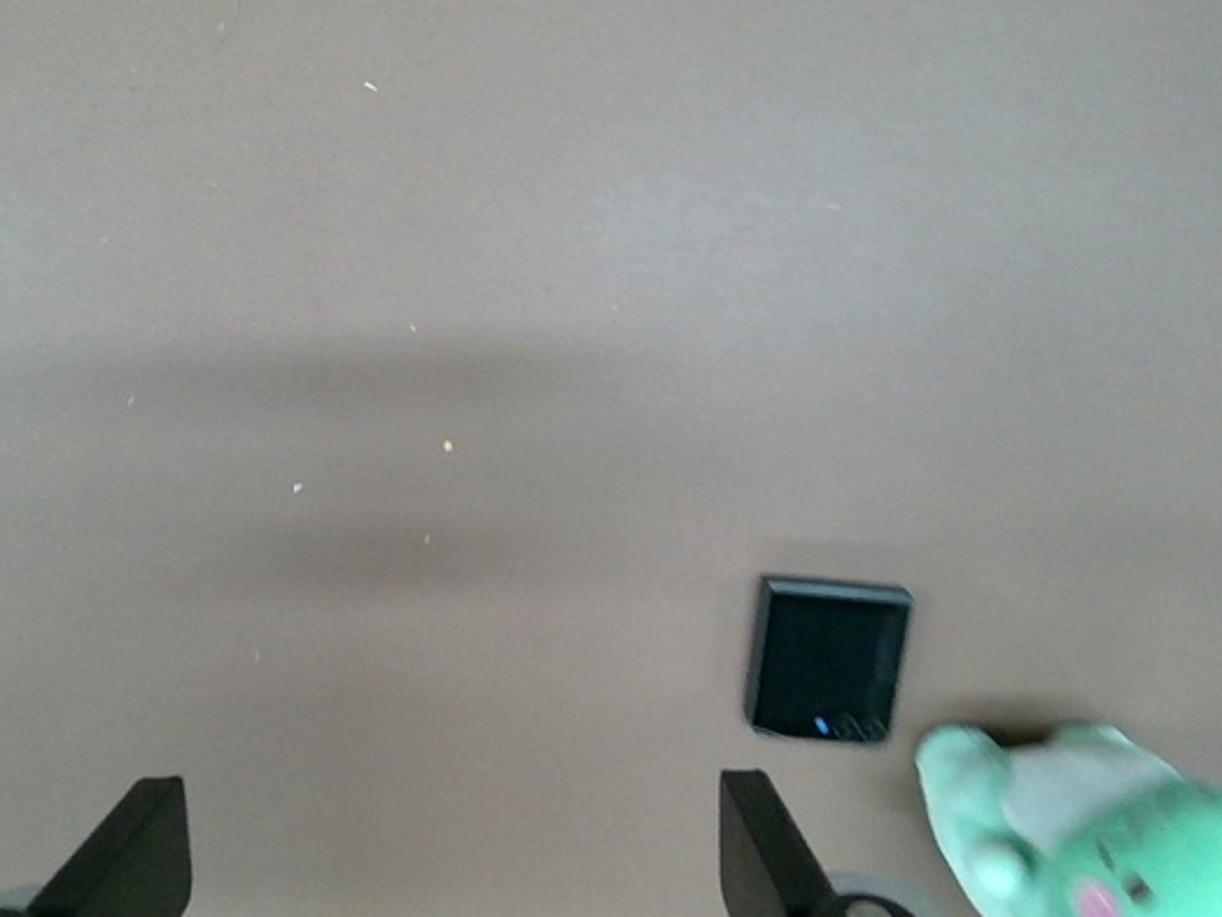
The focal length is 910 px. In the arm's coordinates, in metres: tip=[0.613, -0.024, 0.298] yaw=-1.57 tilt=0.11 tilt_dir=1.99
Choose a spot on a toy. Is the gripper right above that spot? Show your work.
Toy: pixel (1115, 845)
Going straight down, the gripper lands at: (548, 483)
Error right in the image ≈ 0.216 m
Error up in the image ≈ -0.109 m
Image right, in the arm's axes = (cos(yaw), sin(yaw)) = (cos(-1.57), sin(-1.57)) = (0.001, -1.000)
Image up, in the arm's axes = (-sin(yaw), cos(yaw)) = (1.000, 0.001)
Move = error right × image right + error up × image up = 0.216 × (0.001, -1.000) + (-0.109) × (1.000, 0.001) = (-0.109, -0.216) m
Goal = tip + move = (0.613, -0.024) + (-0.109, -0.216) = (0.504, -0.240) m
Distance to move = √((-0.109)² + (-0.216)²) = 0.242 m
Lined up (within 0.02 m)? 0.242 ≥ 0.02, so no
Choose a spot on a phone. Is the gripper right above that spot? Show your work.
Phone: pixel (829, 659)
Going straight down, the gripper lands at: (548, 483)
Error right in the image ≈ 0.142 m
Error up in the image ≈ -0.088 m
Image right, in the arm's axes = (cos(yaw), sin(yaw)) = (cos(-1.57), sin(-1.57)) = (0.001, -1.000)
Image up, in the arm's axes = (-sin(yaw), cos(yaw)) = (1.000, 0.001)
Move = error right × image right + error up × image up = 0.142 × (0.001, -1.000) + (-0.088) × (1.000, 0.001) = (-0.088, -0.142) m
Goal = tip + move = (0.613, -0.024) + (-0.088, -0.142) = (0.525, -0.166) m
Distance to move = √((-0.088)² + (-0.142)²) = 0.167 m
Lined up (within 0.02 m)? 0.167 ≥ 0.02, so no
